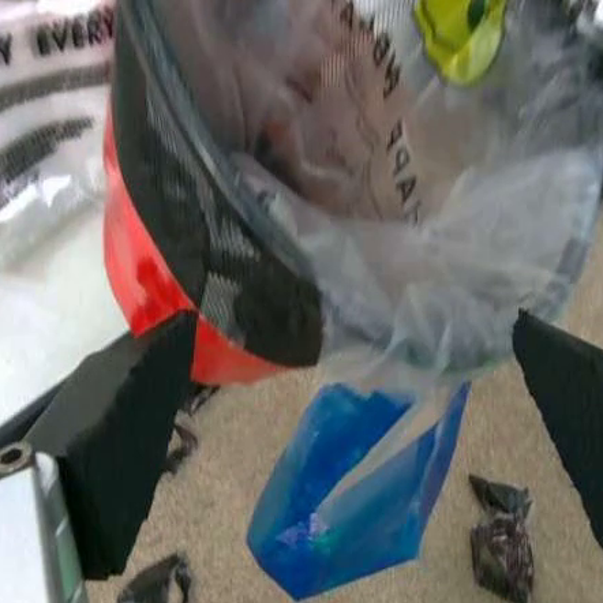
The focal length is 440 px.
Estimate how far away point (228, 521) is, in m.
0.464
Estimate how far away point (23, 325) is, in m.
0.443
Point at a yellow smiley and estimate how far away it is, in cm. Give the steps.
Pixel: (463, 30)
Edge pixels: (424, 42), (499, 42)
Size in pixels = 499 - 424 = 75 px
Real size ≈ 4.1 cm
Distance from the camera = focal length × real size / size in pixels = 440 × 4.1 / 75 = 24.1 cm
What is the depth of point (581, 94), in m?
0.222
